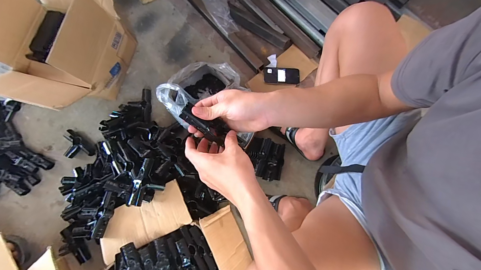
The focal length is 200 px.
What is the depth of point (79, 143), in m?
0.755
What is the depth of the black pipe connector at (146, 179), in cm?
58.7
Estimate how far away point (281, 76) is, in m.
0.807
